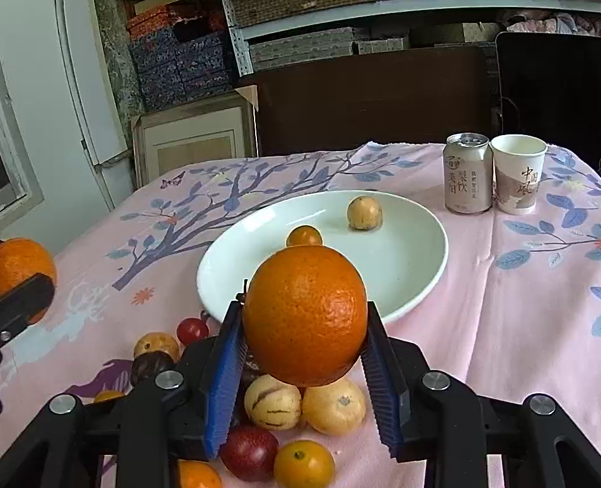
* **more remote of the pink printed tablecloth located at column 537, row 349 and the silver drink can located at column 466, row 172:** the silver drink can
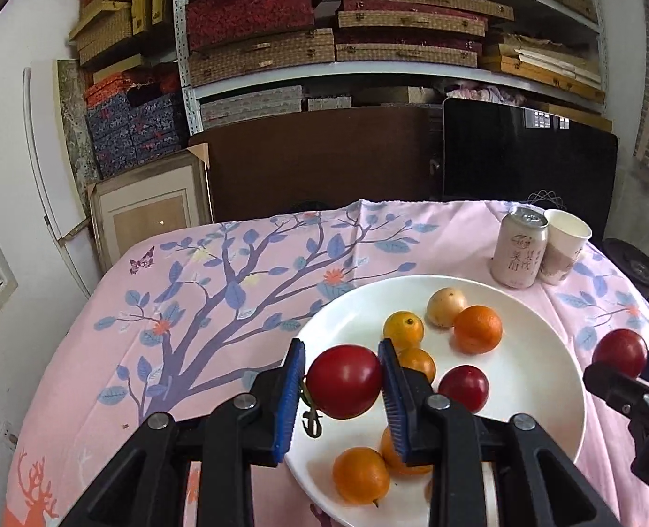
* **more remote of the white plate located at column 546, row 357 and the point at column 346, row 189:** the point at column 346, row 189
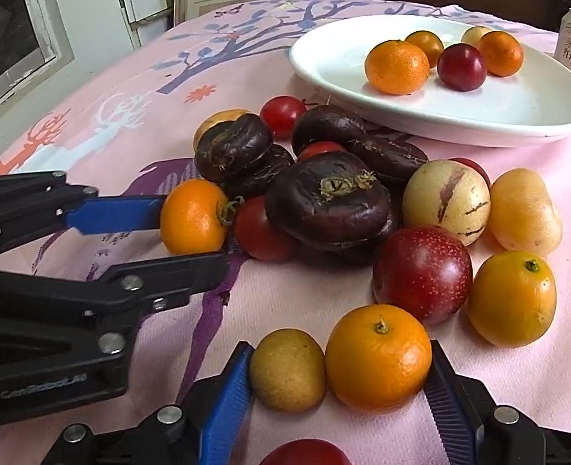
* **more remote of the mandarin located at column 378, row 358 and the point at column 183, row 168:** the point at column 183, row 168
